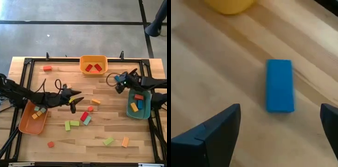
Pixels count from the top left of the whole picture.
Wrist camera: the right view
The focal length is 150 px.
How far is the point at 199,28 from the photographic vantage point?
0.646 ft

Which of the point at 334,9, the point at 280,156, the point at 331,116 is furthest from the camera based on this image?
the point at 334,9

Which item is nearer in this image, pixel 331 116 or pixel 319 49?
pixel 331 116

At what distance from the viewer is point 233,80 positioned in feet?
0.587

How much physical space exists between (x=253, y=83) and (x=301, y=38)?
9.5 centimetres

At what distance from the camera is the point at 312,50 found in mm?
201

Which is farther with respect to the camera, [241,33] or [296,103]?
[241,33]

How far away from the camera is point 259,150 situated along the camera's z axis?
0.158m

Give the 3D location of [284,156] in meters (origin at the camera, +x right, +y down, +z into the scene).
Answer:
(0.032, 0.078, 0.157)

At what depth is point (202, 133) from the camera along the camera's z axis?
66mm

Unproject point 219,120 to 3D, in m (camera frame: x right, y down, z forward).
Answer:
(-0.018, 0.019, 0.080)

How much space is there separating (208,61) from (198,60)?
0.012 metres

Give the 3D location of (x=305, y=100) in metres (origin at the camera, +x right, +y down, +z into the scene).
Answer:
(0.063, 0.020, 0.179)

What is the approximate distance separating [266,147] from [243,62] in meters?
0.101

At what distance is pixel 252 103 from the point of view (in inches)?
6.79

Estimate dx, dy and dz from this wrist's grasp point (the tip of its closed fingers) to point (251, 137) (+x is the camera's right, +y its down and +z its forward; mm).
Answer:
(-23, 39, 54)

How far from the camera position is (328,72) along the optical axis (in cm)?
19.3

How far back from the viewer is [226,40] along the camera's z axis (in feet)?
0.640

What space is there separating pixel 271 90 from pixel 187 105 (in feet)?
0.298

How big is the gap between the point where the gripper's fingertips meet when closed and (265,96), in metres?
0.069

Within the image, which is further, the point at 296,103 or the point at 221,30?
the point at 221,30

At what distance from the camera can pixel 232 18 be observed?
206 mm

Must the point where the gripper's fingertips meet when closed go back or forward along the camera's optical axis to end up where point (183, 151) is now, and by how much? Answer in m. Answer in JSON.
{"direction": "back", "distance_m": 0.058}

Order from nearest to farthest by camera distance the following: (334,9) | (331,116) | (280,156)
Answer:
(331,116) → (280,156) → (334,9)

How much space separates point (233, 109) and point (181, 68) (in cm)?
11.2

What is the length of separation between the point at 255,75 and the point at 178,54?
9.3cm

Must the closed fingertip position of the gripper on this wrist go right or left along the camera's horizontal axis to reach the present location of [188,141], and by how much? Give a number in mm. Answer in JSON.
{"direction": "left", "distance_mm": 46}
